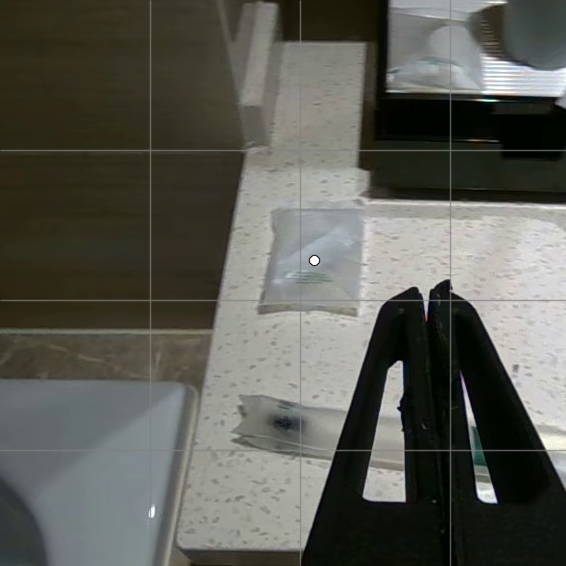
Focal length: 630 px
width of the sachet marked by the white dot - 61 millimetres
